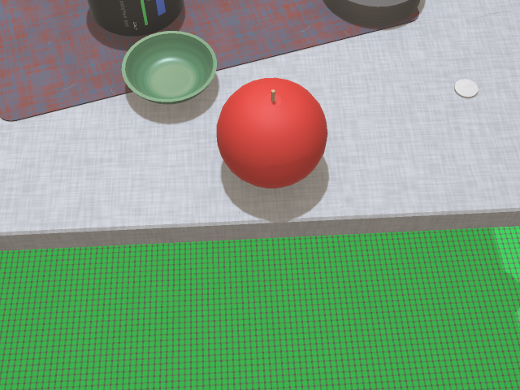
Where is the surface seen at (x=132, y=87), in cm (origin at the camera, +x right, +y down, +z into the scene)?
(-10.4, -8.8, 54.8)

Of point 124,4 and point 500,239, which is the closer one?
point 124,4

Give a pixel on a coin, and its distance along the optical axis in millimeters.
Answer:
(465, 88), 576 millimeters

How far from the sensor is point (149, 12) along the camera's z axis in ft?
1.91

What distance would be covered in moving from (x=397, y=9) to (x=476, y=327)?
81.7cm

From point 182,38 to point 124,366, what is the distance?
2.584 ft

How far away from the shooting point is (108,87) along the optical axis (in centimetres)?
57.6

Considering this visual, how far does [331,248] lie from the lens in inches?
52.56

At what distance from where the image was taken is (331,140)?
54.9 centimetres

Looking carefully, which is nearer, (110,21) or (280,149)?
(280,149)

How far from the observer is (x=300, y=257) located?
52.10 inches

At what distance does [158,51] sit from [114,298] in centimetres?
78.6

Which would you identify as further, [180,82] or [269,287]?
[269,287]

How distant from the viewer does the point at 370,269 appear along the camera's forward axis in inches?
51.61

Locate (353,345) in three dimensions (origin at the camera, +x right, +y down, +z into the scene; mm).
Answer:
(172, 277, 1230)

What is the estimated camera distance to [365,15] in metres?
0.61

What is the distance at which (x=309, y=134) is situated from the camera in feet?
1.55

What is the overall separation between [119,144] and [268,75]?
0.14 meters
